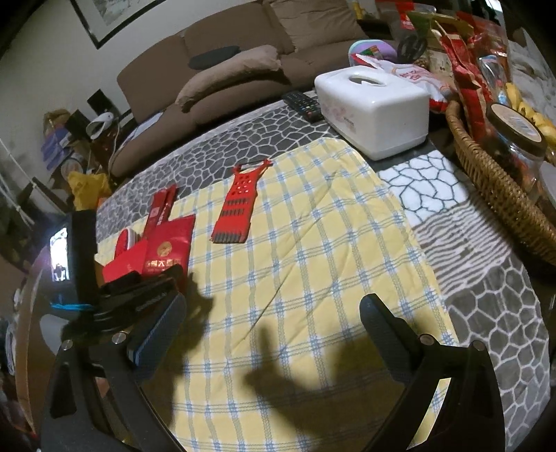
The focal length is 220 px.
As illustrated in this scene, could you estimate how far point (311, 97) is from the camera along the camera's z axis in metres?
0.440

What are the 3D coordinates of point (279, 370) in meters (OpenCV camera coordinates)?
(0.002, 0.129, 0.161)

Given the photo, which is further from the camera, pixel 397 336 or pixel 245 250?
pixel 245 250

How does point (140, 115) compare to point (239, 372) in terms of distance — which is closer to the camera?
point (239, 372)

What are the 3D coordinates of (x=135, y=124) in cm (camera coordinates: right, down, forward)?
(-108.4, -78.9, 124.1)

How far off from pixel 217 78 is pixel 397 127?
87.1 cm

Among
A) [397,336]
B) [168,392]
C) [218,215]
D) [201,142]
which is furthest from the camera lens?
[201,142]

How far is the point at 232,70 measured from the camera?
2.449 ft

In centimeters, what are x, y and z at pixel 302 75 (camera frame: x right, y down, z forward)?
(11.8, -69.2, 80.7)

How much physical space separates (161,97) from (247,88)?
0.845 m

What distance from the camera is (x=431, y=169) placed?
9.14 inches

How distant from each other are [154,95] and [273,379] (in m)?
1.721

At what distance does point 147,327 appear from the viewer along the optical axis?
72mm

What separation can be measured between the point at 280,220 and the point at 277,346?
0.146 metres

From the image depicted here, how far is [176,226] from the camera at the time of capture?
0.307 metres

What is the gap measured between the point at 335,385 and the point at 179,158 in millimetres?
560

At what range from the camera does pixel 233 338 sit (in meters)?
0.191

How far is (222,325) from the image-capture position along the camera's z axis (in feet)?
0.669

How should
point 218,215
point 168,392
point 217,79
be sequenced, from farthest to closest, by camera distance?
point 217,79, point 218,215, point 168,392

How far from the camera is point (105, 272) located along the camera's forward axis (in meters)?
0.254

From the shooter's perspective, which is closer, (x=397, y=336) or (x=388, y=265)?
(x=397, y=336)

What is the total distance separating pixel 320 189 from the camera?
26.8 centimetres

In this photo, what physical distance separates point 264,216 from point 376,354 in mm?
203
